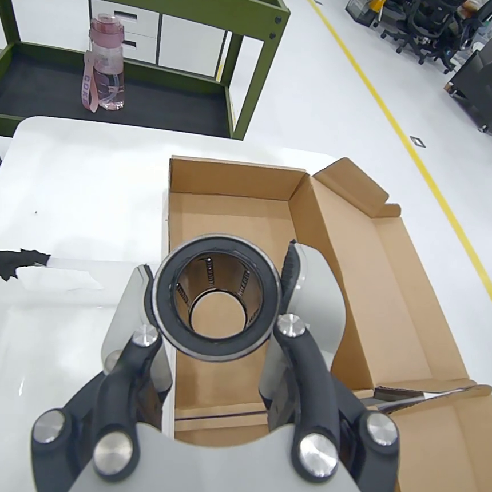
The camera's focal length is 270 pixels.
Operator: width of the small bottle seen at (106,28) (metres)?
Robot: 0.07 metres
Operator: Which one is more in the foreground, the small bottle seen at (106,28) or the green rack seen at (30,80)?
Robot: the small bottle
